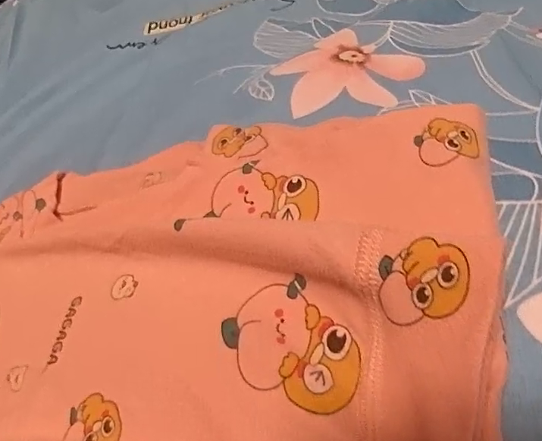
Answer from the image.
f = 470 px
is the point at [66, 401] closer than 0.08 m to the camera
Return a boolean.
false

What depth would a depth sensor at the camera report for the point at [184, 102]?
Close to 0.289 m.

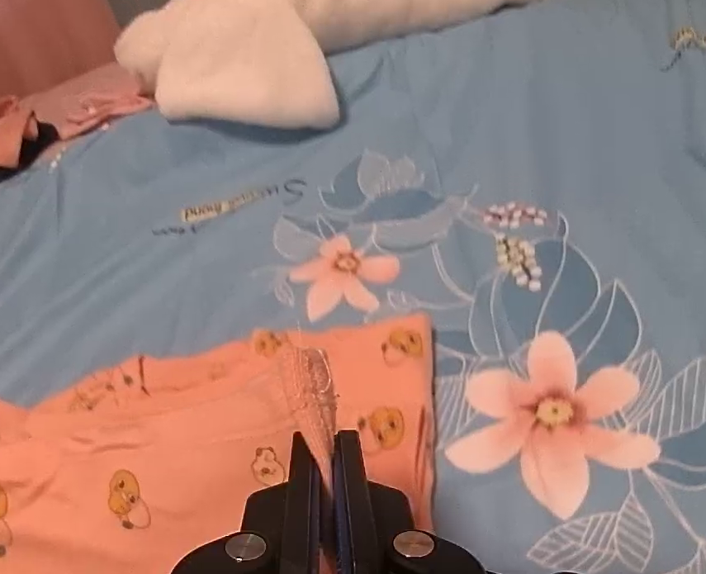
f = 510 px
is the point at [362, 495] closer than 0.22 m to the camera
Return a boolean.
true

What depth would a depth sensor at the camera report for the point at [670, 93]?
Close to 0.421 m.

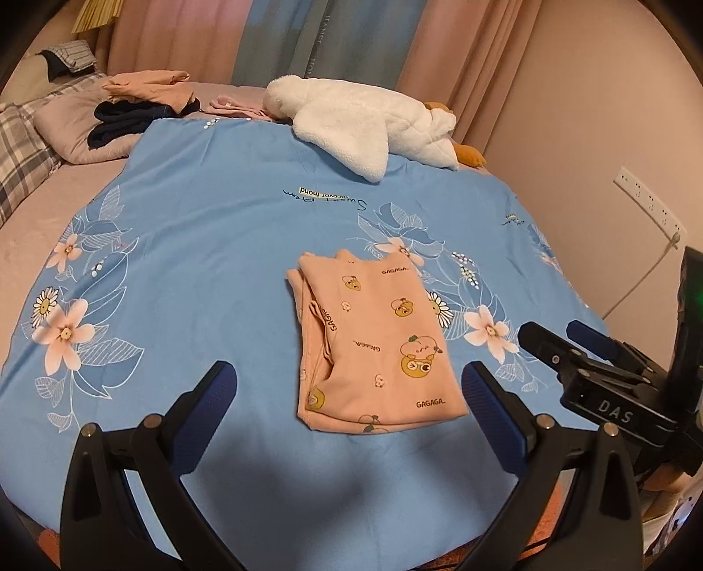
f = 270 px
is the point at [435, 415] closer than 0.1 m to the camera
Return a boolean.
false

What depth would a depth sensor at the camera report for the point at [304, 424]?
Close to 0.225 m.

